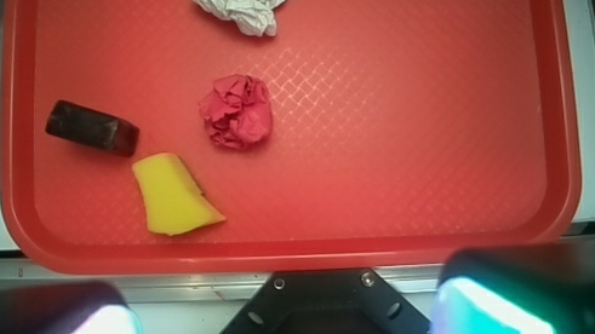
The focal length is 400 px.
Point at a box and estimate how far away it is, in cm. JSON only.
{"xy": [92, 126], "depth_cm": 24.1}
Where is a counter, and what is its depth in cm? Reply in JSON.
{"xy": [166, 300], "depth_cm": 27.9}
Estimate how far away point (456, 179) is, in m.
0.285
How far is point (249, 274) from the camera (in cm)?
28.0
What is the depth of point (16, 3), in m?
0.281
